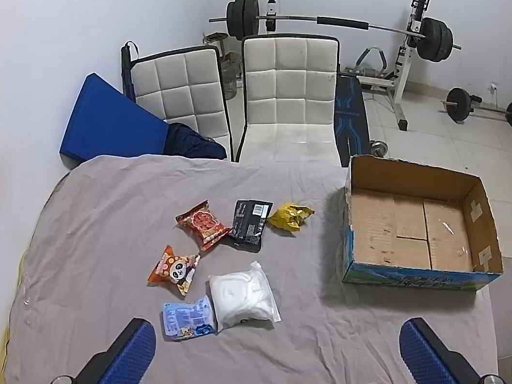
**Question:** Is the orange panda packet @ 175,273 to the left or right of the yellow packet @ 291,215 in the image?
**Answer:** Left

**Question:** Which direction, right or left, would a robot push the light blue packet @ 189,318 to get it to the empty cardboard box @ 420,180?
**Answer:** Right

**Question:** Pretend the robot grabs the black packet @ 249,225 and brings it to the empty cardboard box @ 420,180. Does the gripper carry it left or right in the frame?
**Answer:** Right

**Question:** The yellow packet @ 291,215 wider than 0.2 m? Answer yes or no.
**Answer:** No

